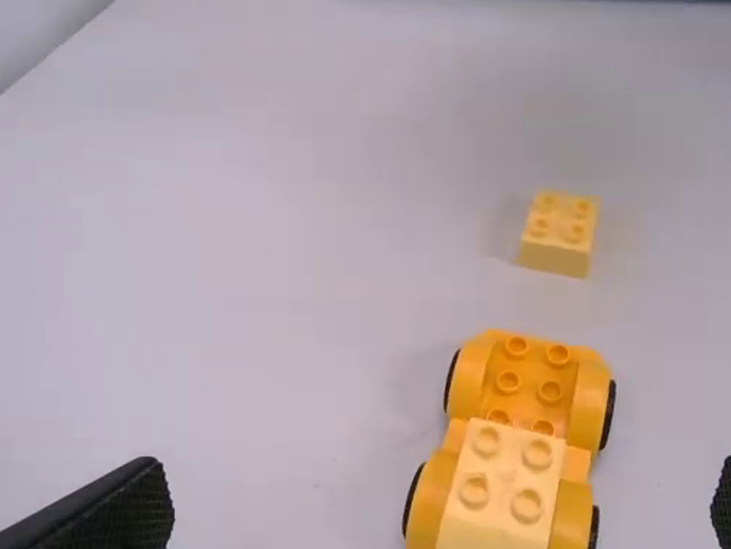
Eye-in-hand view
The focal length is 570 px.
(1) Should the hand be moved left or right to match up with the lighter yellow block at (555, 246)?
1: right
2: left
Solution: 1
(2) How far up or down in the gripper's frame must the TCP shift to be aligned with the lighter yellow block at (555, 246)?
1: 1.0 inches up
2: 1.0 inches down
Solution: 2
